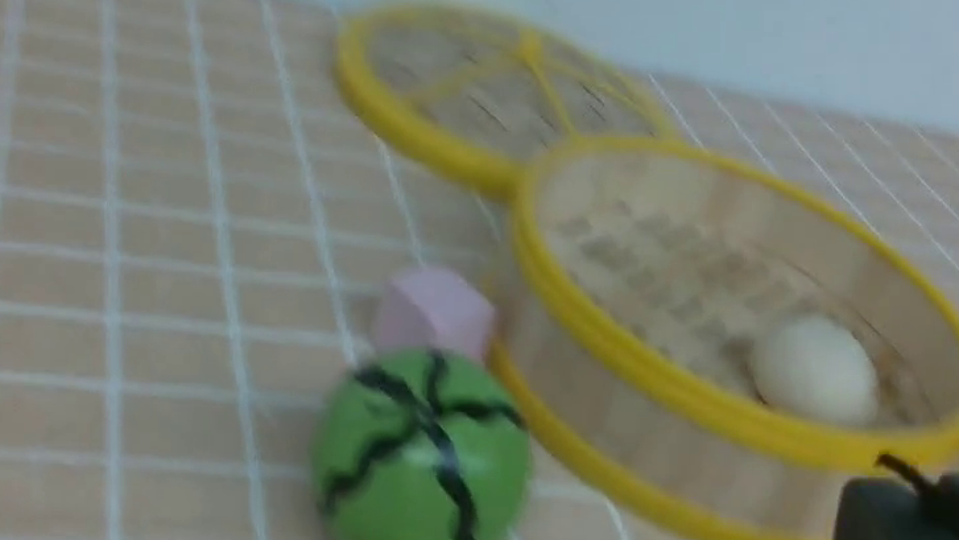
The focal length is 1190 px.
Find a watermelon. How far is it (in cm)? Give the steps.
Position in the image: (420, 456)
Edge pixels: (313, 464), (530, 464)
Apparent size = 530 - 313 = 217 px
Real size ~ 7.0 cm
Distance = focal length * real size / apparent size = 1190 * 7.0 / 217 = 38.4 cm
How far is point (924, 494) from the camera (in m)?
0.11
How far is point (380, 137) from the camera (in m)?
0.66
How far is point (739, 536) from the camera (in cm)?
46.8
